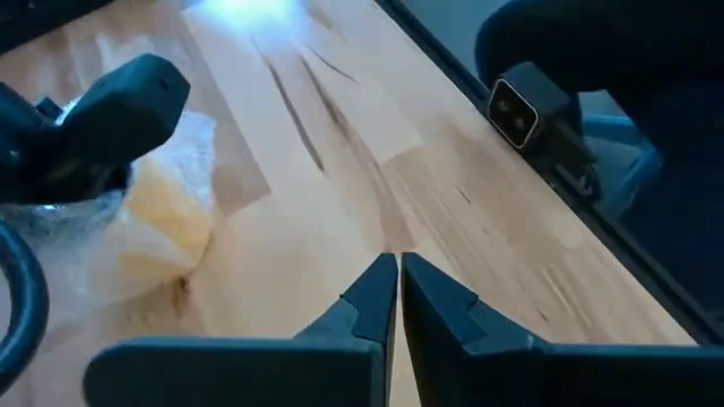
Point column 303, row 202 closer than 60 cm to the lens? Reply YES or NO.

YES.

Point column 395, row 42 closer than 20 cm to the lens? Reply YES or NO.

NO.

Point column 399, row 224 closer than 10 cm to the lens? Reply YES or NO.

NO.

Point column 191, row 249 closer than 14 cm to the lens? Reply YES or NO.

NO.

